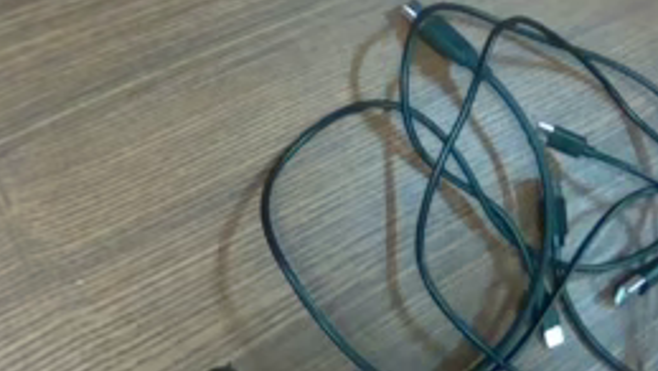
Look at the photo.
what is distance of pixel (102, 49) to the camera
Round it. 31 cm
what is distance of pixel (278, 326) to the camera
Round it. 31 cm
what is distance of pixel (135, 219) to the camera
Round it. 30 cm
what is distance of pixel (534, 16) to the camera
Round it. 41 cm
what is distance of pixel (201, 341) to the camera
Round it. 30 cm
